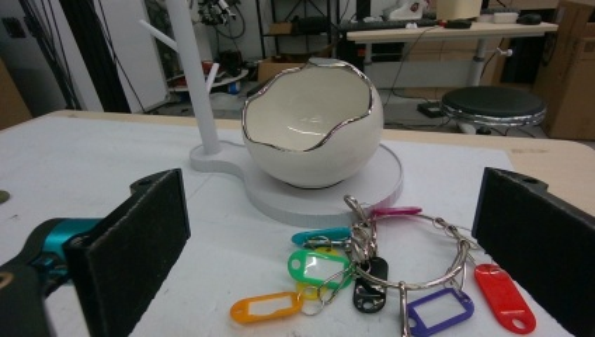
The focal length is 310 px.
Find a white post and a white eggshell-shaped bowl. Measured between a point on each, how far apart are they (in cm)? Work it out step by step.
White post: pixel (204, 104), depth ≈ 34.9 cm
White eggshell-shaped bowl: pixel (313, 118), depth ≈ 33.7 cm
Offset across the image ≈ 12.6 cm
Depth offset = 34.9 - 33.7 = 1.2 cm
Distance = √(offset across the image² + depth offset²) = √(12.6² + 1.2²) = 12.7 cm
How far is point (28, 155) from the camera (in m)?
0.451
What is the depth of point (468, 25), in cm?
123.3
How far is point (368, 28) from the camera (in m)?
1.353
